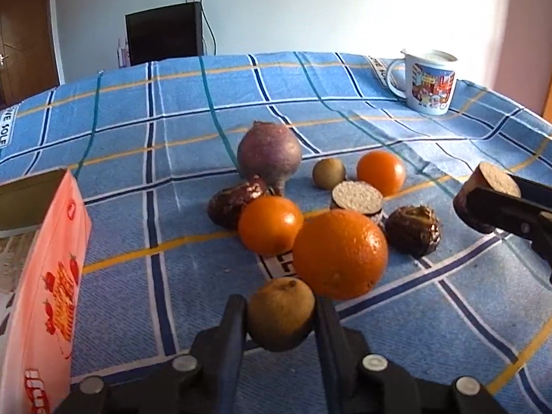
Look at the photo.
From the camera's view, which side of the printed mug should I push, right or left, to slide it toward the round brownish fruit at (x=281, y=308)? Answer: Right
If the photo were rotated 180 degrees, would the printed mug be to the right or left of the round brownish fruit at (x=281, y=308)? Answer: Left
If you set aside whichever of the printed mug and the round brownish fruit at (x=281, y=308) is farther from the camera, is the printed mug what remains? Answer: No
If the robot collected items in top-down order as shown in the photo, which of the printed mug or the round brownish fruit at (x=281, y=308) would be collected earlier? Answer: The printed mug
